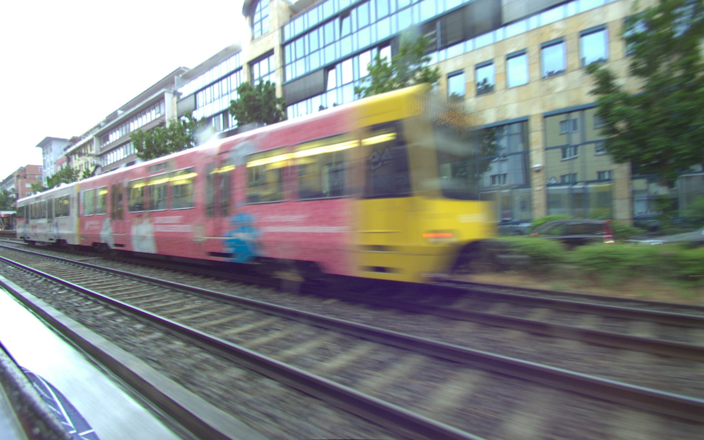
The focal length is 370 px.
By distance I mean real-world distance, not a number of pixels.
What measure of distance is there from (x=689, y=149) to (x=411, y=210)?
1185cm

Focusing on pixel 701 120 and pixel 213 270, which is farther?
pixel 701 120

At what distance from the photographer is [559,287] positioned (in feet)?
22.1

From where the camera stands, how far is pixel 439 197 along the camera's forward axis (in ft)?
17.1

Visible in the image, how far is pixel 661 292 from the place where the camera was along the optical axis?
5.98m

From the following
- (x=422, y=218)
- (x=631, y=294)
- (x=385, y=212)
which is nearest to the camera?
(x=422, y=218)

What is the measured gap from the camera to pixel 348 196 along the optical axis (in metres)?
6.23

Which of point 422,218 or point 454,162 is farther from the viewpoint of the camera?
point 422,218

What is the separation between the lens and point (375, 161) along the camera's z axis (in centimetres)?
573

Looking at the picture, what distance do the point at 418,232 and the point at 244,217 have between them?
4.44 metres

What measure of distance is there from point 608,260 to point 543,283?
1.18 metres

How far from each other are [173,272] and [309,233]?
6405mm

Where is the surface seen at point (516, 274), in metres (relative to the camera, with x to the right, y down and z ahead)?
(2.60, 0.83, 5.57)

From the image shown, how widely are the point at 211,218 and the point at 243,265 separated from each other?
1.44 metres

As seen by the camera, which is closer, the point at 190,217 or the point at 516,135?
the point at 516,135

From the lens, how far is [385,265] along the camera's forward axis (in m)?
5.80

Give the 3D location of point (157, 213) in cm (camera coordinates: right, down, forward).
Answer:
(-588, -15, 1136)

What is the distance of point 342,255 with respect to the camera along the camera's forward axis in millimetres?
6384

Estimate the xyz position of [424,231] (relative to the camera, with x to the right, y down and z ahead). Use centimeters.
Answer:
(113, 18, 534)

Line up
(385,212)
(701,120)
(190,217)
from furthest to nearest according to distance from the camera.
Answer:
1. (701,120)
2. (190,217)
3. (385,212)

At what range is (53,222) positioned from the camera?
20.5 m

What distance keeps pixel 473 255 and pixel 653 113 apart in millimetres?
12313

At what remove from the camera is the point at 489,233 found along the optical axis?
15.9 feet
